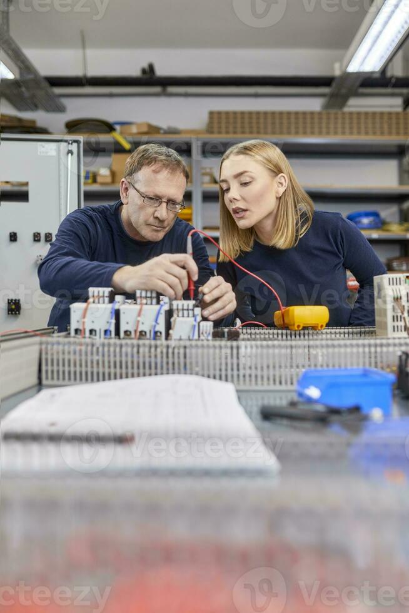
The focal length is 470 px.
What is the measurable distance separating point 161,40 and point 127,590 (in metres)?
4.82

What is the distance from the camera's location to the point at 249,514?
1.30 ft

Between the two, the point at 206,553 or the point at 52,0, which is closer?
the point at 206,553

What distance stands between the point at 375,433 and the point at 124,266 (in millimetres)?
800

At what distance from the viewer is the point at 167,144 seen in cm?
411

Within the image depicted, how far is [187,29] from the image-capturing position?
163 inches

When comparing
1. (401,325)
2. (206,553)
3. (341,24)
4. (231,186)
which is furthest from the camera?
(341,24)

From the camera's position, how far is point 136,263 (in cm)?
175

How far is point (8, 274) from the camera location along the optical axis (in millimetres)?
3246

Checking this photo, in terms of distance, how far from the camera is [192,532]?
40 centimetres

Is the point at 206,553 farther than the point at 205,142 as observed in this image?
No

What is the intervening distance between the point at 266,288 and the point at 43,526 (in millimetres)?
1308

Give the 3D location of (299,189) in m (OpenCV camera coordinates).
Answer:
(0.37, -0.45, 1.81)

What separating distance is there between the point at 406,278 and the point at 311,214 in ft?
2.54

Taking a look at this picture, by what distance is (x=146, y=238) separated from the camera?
1750 mm

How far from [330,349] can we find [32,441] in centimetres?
53

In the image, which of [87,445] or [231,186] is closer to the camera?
[87,445]

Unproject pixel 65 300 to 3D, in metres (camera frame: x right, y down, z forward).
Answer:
(-0.45, -0.02, 1.52)

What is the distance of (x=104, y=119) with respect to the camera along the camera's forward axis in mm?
4539

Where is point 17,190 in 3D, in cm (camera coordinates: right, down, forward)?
(-148, -92, 370)

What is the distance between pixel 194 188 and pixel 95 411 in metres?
3.61

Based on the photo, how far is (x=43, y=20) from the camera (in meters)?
3.97

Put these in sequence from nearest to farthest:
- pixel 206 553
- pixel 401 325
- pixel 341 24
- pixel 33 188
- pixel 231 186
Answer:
pixel 206 553 < pixel 401 325 < pixel 231 186 < pixel 33 188 < pixel 341 24
